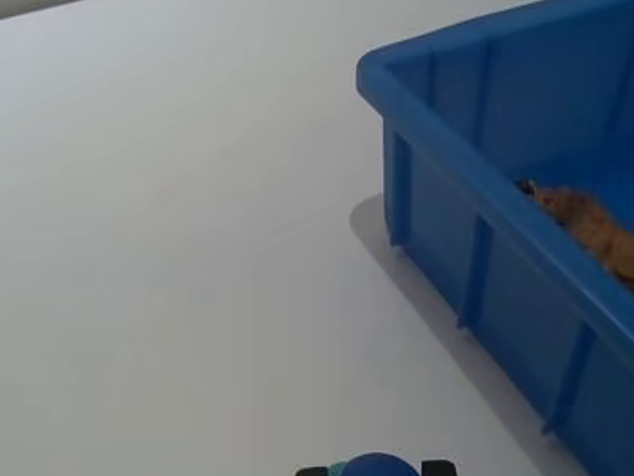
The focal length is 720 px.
> Depth estimate for point (389, 358), please.
Roughly 23.8cm.
> What distance separates point (278, 324) from the camera?
Roughly 24.9cm.
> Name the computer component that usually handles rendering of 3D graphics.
The graphics card (GPU)
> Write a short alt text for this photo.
A plastic bin with a brown object inside sits on a plain white surface, seen from a robot's gripper camera.
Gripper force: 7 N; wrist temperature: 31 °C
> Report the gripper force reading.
7 N
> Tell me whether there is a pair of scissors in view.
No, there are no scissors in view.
> Depth reading at point (618, 275)?
Roughly 21.4cm.
> Camera distance of the table at (80, 224)?
Roughly 27.7cm.
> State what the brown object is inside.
The brown object is in the blue bin.
